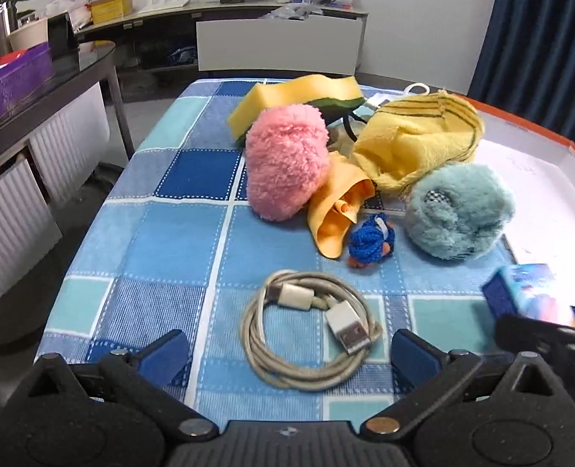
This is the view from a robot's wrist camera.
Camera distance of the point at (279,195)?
approx. 18.8 cm
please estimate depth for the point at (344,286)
approx. 16.5 cm
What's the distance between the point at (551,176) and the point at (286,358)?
approx. 41.3 cm
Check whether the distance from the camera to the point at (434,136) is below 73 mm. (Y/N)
N
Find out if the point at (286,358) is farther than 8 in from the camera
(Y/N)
N
